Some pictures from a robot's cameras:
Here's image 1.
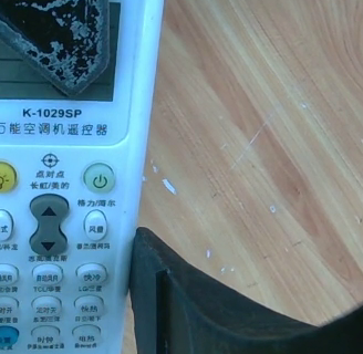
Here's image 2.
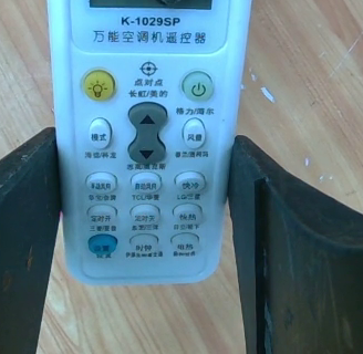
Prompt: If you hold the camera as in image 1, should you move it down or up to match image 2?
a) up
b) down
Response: b

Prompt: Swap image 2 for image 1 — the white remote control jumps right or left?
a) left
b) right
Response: a

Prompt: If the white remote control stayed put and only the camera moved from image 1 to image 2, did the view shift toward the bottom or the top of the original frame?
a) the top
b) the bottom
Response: b

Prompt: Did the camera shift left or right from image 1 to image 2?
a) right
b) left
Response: b

